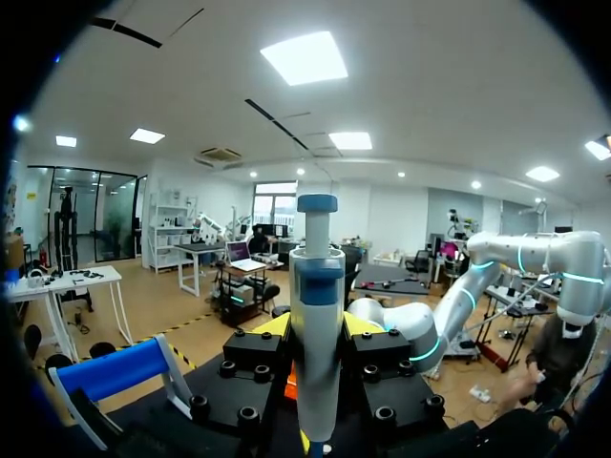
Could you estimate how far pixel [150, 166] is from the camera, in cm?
From the lens, pixel [150, 166] is about 335.1 cm away.
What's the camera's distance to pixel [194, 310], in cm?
In camera coordinates, pixel [194, 310] has a depth of 226.2 cm.
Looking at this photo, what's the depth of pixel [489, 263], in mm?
Looking through the camera, pixel [489, 263] is about 483 mm away.
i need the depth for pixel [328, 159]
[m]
Looking through the camera, pixel [328, 159] is about 3.746 m away.
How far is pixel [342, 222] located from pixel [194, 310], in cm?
The segment joining pixel [342, 222] and pixel [194, 310] has a length of 399.4 cm.
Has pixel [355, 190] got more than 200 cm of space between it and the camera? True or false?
true
